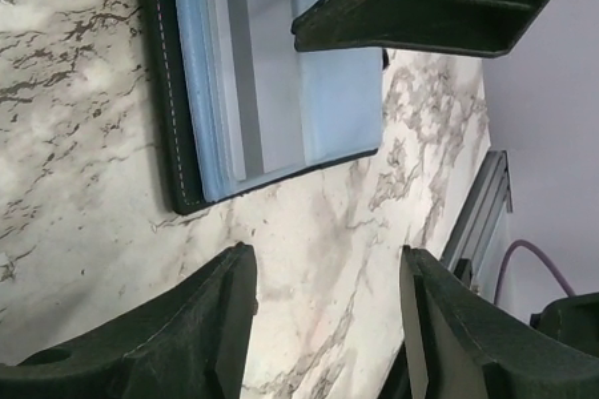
Distance from the claw tips to the holder located at (260,68) is estimated at 3 inches.
